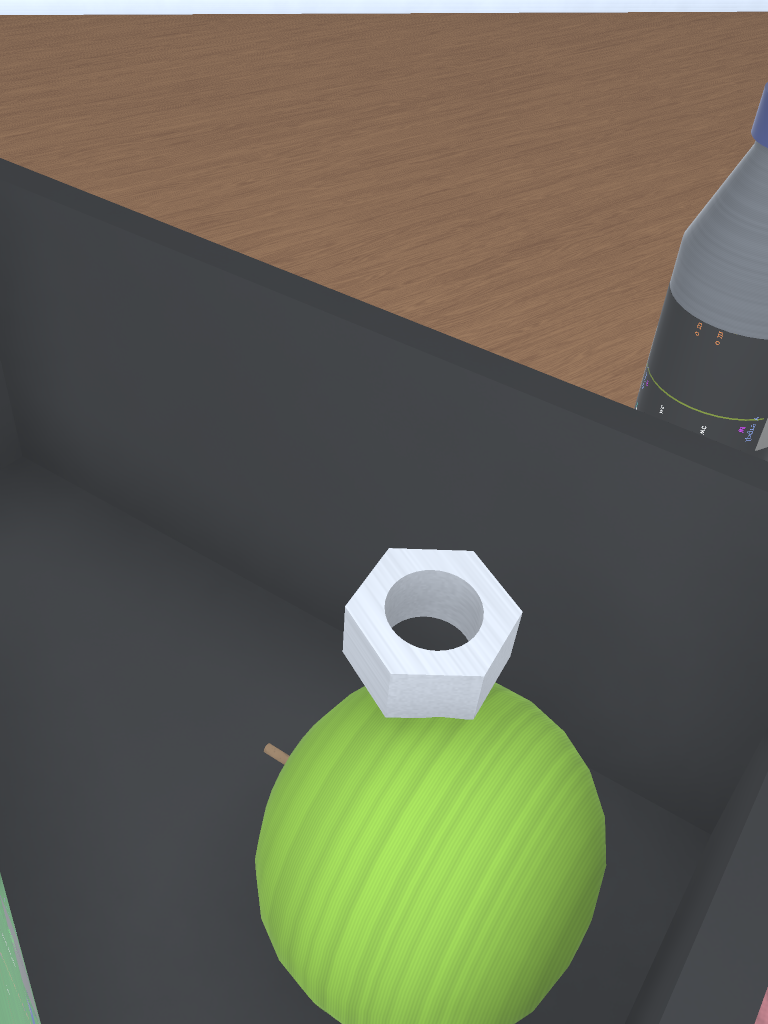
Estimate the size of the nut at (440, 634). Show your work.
True size ≈ 3.6 cm
Endpoints: (344, 631), (515, 637)
Size in pixels = √((515 - 344)² + (637 - 631)²) = 171 px
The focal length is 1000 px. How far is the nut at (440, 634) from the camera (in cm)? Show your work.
Distance = focal length × true size / size in pixels = 1000 × 3.6 / 171 = 21.1 cm
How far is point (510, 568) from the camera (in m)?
0.27
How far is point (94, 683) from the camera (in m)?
0.31
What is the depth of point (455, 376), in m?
0.25
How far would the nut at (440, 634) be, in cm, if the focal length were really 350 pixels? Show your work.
Distance = focal length × true size / size in pixels = 350 × 3.6 / 171 = 7.4 cm
